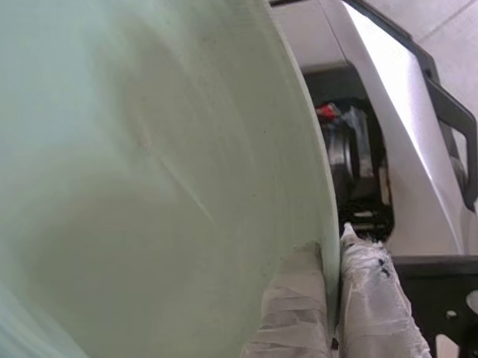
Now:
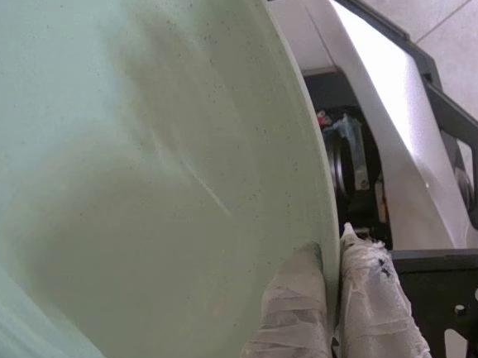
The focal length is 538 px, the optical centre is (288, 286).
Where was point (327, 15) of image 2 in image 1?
[341, 16]
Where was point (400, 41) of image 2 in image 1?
[404, 40]
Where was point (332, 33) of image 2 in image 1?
[345, 32]
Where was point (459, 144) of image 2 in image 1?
[454, 133]
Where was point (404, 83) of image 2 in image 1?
[407, 77]
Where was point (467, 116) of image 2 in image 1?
[463, 109]
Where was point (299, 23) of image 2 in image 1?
[315, 23]
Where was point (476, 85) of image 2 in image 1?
[470, 83]
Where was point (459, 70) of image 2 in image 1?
[455, 69]
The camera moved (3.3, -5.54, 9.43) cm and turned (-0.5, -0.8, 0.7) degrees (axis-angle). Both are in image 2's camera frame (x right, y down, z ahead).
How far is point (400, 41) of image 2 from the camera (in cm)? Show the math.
Match in image 1: (404, 40)
Lens distortion: small
Without the rotation = (404, 40) rotated by (0.5, 0.8, -0.7) degrees = (409, 32)
Disparity in x = 409 - 400 = 9 px, too small to triangulate
Depth by eye ≈ 66.7 cm
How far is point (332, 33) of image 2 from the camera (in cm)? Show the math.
Match in image 1: (345, 32)
Lens distortion: small
Without the rotation = (345, 32) rotated by (0.5, 0.8, -0.7) degrees = (350, 25)
Disparity in x = 350 - 332 = 18 px
Pixels from centre = 350 - 288 = 62 px
Depth = (focal length * move right - pixels from centre * move ahead) / disparity = (538 * 3.3 - 62 * 9.43) / 18 = (1775.4 - 584.66) / 18 = 1190.74 / 18 = 66.2 cm
